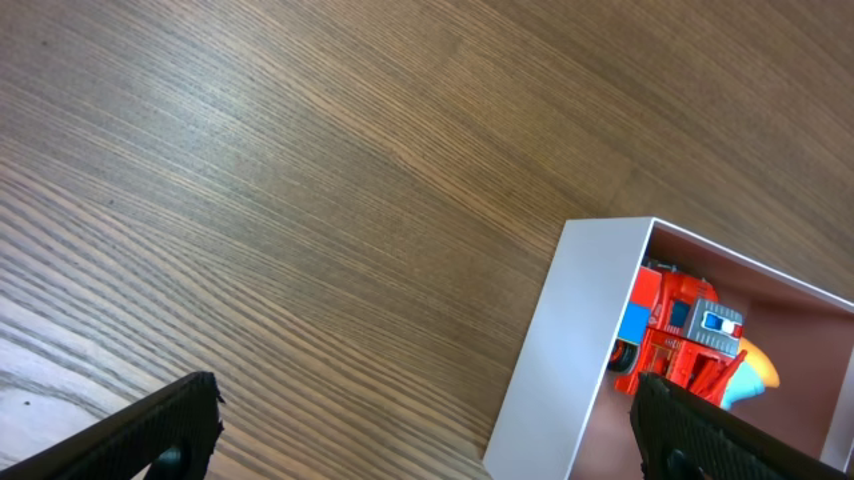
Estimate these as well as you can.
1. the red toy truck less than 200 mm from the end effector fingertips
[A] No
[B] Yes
A
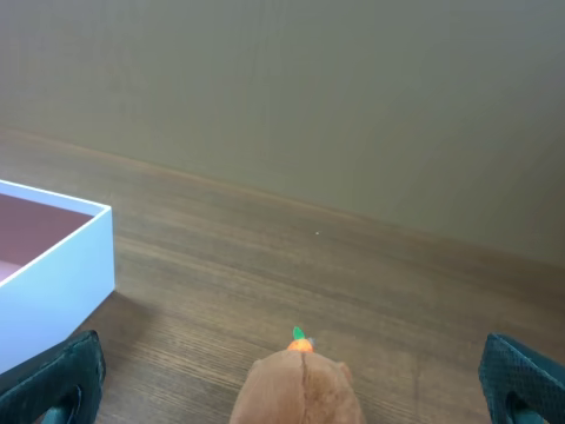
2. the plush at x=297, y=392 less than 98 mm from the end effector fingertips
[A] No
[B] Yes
A
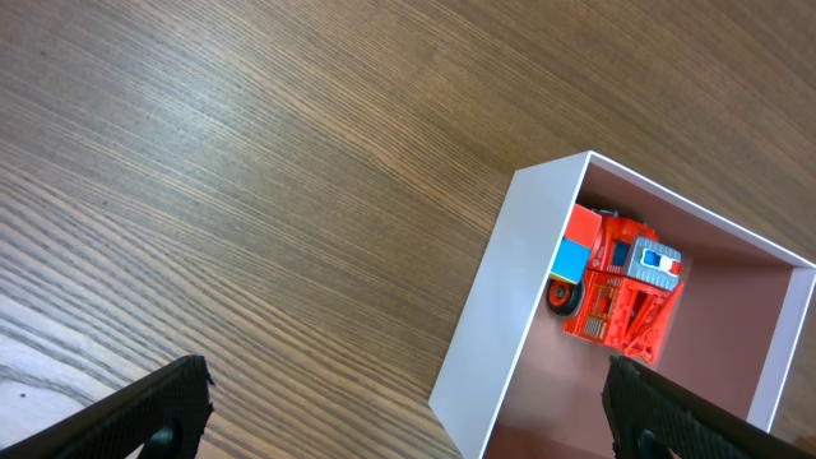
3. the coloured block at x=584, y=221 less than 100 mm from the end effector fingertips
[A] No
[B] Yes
A
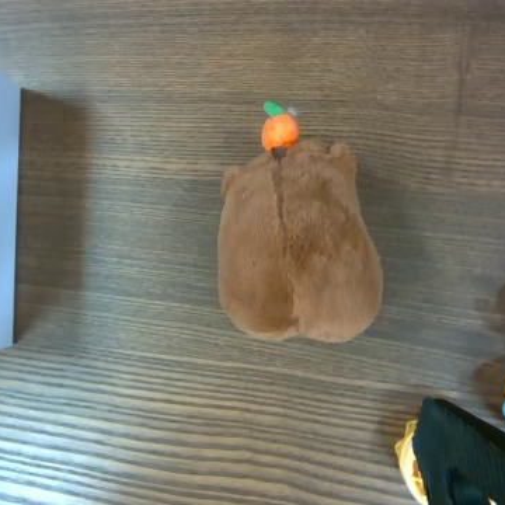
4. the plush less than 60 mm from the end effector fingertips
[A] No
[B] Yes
A
